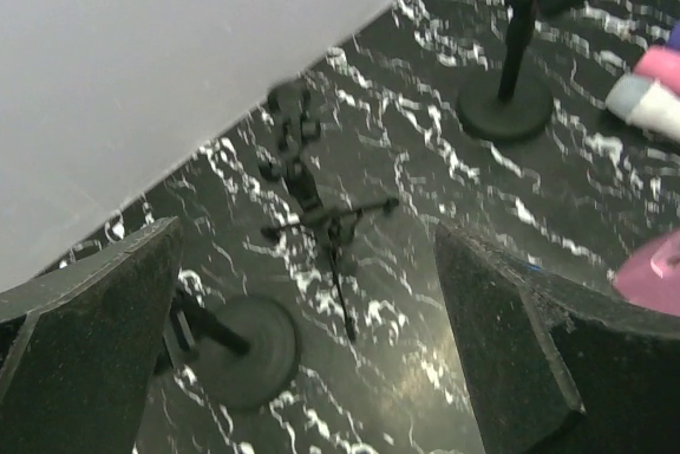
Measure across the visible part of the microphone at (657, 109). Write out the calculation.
True size ≈ 4.4 cm
Edges: (650, 130), (666, 89)
Apparent size = √((666 - 650)² + (130 - 89)²) = 44 px
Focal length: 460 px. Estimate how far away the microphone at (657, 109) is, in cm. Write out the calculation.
Distance from the camera = focal length · true size / apparent size = 460 · 4.4 / 44 = 46.0 cm
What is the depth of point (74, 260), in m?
0.590
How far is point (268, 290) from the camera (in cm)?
51.7
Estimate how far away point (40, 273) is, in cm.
59.4
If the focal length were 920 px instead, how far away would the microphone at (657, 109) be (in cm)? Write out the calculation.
Distance from the camera = focal length · true size / apparent size = 920 · 4.4 / 44 = 92.0 cm
